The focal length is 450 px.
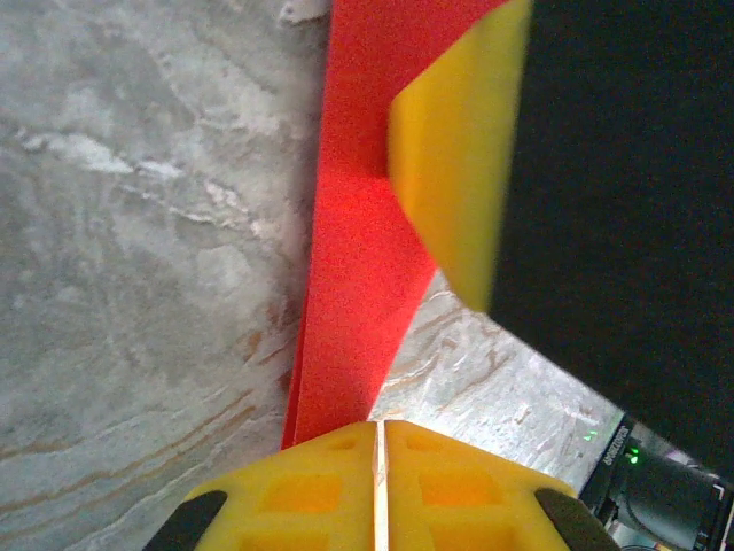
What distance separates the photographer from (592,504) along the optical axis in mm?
318

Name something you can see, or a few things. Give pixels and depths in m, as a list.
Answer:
- paper (356,253): 0.085 m

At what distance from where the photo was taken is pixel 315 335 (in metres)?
0.083

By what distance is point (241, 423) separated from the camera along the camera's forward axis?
0.079 meters

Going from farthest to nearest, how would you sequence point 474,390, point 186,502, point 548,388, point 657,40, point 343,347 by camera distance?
point 548,388 → point 474,390 → point 343,347 → point 186,502 → point 657,40

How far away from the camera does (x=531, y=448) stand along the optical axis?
204 mm

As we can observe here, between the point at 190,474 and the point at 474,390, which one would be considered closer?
the point at 190,474

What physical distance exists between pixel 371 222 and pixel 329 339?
2.3 cm

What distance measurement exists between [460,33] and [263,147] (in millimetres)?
49

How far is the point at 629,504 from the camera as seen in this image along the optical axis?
332mm

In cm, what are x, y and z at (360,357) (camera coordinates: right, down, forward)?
(-0.2, 1.7, 9.3)

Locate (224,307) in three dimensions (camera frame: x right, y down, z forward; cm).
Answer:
(-2.3, 0.5, 7.1)

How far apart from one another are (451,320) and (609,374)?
76 mm

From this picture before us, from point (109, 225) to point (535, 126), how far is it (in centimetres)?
5.1

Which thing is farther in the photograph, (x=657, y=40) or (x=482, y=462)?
(x=482, y=462)

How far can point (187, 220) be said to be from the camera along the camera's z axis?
6.3cm

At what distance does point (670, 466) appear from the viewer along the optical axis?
13.01 inches

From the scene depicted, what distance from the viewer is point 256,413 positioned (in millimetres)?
81
